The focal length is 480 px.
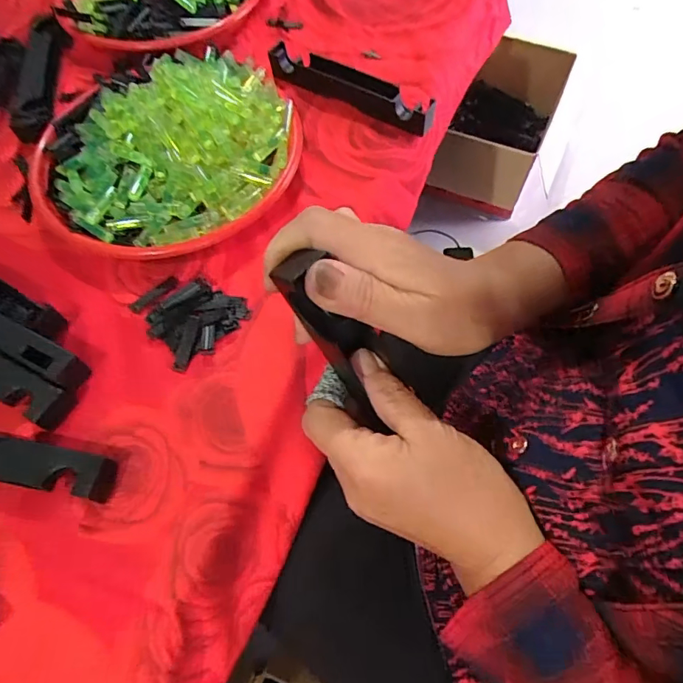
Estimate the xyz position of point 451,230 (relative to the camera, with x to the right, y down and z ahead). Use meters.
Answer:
(0.244, -0.247, 1.075)

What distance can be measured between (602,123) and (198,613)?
1242mm

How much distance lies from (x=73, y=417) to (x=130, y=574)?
0.420 ft

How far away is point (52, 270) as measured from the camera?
0.44m

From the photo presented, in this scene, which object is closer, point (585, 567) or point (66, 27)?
point (585, 567)

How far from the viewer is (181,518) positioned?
33.7 cm

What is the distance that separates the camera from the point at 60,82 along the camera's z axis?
22.16 inches

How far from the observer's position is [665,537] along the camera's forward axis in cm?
17.9

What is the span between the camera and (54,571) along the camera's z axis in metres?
0.33

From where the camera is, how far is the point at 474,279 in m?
0.25

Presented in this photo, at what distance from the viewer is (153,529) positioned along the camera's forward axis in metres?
0.33

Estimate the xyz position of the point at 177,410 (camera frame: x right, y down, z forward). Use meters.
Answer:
(-0.127, 0.054, 0.375)

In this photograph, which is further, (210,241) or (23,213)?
(23,213)

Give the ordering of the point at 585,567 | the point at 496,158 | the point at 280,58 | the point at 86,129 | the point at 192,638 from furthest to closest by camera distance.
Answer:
the point at 496,158 → the point at 280,58 → the point at 86,129 → the point at 192,638 → the point at 585,567

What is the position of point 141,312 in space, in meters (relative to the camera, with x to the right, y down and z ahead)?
(-0.169, -0.025, 0.408)

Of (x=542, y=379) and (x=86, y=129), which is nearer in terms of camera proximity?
(x=542, y=379)

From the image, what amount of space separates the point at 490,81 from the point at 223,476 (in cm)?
119.9

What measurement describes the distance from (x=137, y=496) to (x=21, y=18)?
0.71m

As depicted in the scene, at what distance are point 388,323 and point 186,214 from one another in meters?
0.27

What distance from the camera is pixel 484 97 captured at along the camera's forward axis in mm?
1164

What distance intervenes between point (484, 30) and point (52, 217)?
620 millimetres

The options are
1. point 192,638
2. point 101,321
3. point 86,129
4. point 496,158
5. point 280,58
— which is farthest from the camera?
point 496,158

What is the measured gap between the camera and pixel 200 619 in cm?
33.8
